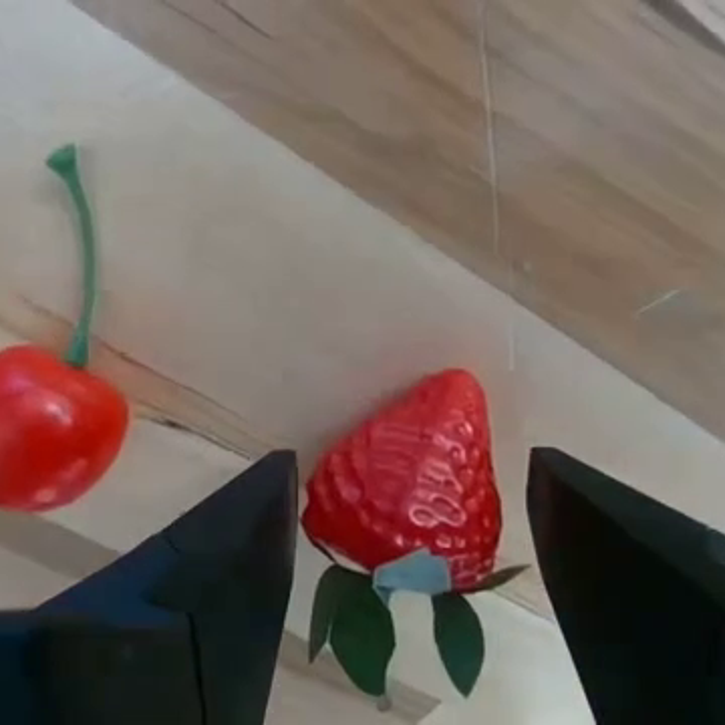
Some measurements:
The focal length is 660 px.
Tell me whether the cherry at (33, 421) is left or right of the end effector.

left

